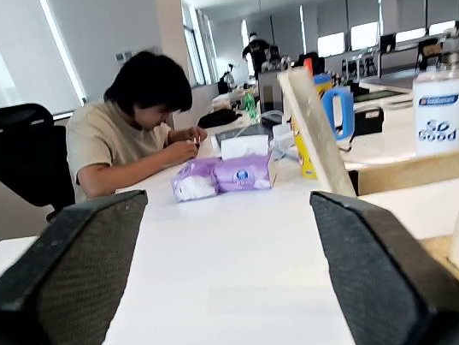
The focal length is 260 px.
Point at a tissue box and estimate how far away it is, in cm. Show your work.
Location: (250, 172)
Endpoints: (242, 157), (247, 189)
Apparent size = sqrt((247 - 242)^2 + (189 - 157)^2) = 32 px
Real size ≈ 6.8 cm
Depth = focal length * real size / apparent size = 260 * 6.8 / 32 = 55.2 cm
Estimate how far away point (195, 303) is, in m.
0.30
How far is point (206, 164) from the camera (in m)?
0.59
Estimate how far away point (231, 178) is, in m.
0.56
